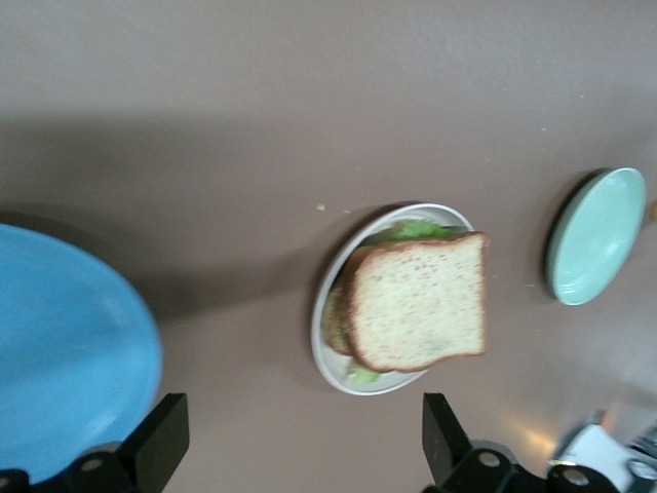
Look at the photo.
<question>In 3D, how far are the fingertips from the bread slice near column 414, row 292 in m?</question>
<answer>Roughly 0.198 m.</answer>
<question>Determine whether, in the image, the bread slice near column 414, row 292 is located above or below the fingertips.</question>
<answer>Above.</answer>
